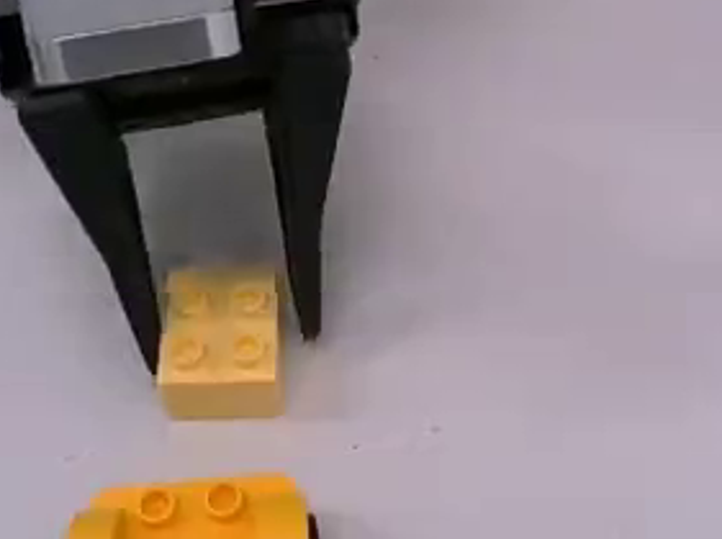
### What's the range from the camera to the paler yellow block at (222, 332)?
27.5 cm

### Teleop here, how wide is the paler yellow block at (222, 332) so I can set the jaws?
3.2 cm

